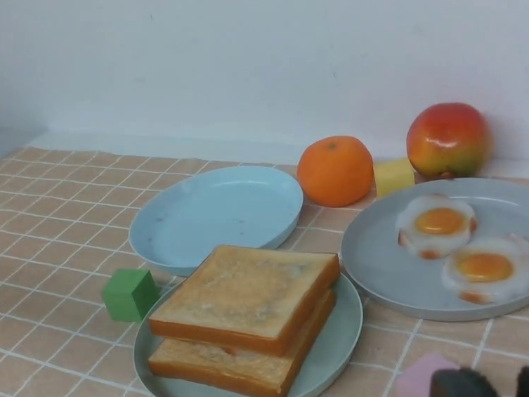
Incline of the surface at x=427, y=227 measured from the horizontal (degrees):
7°
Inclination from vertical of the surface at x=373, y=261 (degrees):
82°
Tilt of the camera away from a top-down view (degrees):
60°
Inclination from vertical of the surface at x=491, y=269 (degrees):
81°
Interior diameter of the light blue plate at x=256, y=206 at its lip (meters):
0.171 m
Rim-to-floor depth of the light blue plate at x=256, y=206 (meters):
0.016 m
